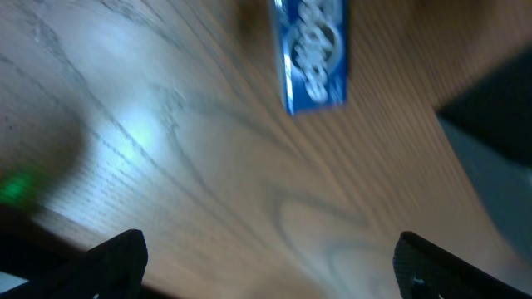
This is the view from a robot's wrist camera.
Your fingertips get to the blue Eclipse gum box located at 309,22 if you move the hand 0.8 inches right, 2.8 inches up and 3.1 inches forward.
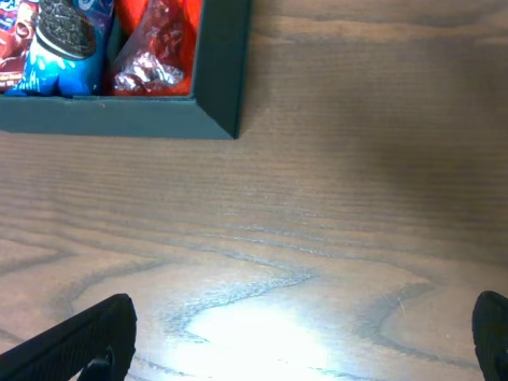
Your fingertips get to the blue cookie packet located at 64,64 if you move the hand 5.9 inches left, 2.1 inches up and 6.3 inches forward.
